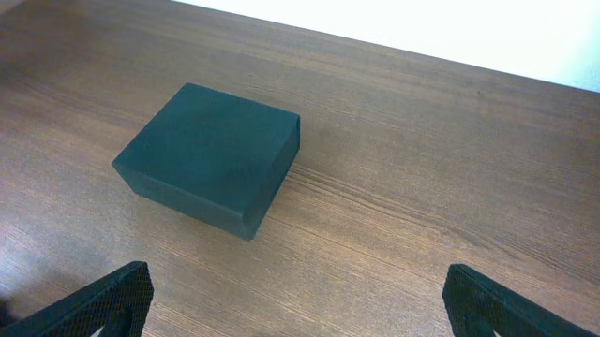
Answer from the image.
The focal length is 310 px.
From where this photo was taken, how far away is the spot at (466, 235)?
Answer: 17 in
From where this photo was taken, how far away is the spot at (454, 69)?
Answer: 25 in
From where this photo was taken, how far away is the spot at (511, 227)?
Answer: 17 in
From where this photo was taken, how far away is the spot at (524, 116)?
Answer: 22 in
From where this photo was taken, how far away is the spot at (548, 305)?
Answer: 15 in
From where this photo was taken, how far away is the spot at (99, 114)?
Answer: 23 in
